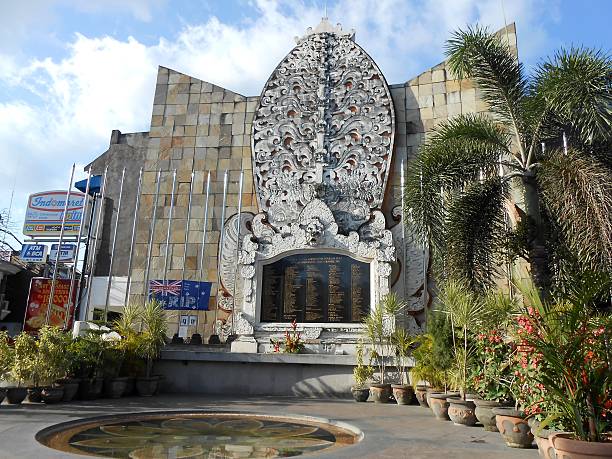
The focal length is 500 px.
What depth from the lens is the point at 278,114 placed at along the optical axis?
13.2m

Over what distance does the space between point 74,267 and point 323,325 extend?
627 centimetres

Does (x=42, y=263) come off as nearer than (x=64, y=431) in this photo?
No

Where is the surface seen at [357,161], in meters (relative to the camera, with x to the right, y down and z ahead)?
(1.30, -1.71, 12.52)

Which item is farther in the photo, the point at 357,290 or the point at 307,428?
the point at 357,290

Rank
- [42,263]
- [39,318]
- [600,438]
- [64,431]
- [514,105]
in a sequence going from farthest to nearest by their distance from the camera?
1. [42,263]
2. [39,318]
3. [514,105]
4. [64,431]
5. [600,438]

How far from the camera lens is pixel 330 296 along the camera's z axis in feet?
36.4

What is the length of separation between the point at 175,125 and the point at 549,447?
12689 millimetres

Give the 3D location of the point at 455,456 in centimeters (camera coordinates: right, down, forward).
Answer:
(136, 206, 452)

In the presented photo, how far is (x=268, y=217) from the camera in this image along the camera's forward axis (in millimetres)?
12305

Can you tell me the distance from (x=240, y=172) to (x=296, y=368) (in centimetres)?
571

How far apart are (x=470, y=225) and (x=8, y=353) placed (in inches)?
297

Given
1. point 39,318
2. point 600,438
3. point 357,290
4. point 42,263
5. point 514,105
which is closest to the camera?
point 600,438

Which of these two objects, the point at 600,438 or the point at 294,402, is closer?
the point at 600,438

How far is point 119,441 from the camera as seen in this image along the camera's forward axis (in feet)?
16.6

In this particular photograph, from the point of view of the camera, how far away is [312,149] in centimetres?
1274

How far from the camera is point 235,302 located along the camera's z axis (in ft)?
38.8

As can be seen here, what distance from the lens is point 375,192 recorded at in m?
12.2

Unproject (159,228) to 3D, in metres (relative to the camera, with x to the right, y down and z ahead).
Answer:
(-3.90, -0.03, 13.27)

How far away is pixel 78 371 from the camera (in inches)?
334

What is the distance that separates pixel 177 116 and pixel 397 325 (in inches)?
335

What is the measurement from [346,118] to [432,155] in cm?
498

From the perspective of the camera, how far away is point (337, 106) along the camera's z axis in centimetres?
1303
